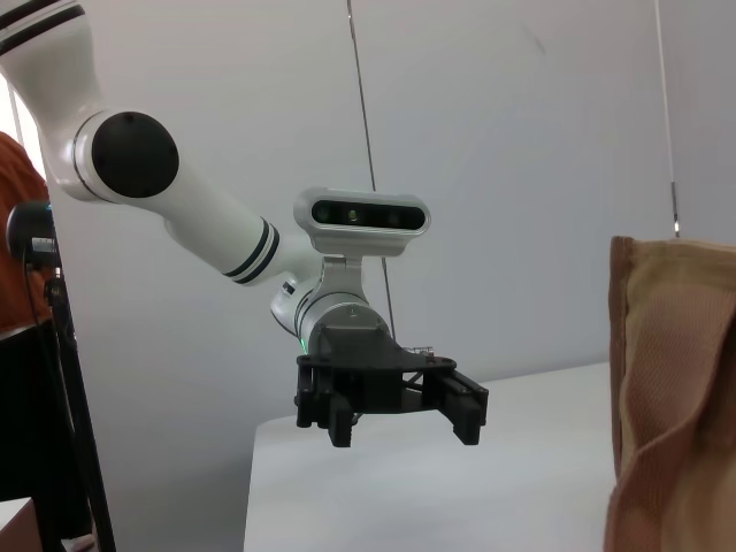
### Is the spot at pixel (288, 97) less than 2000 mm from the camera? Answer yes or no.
Yes.

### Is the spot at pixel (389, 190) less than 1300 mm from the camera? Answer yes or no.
Yes.

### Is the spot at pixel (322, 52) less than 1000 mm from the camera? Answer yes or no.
Yes.

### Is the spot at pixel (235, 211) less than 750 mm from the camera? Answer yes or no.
Yes.

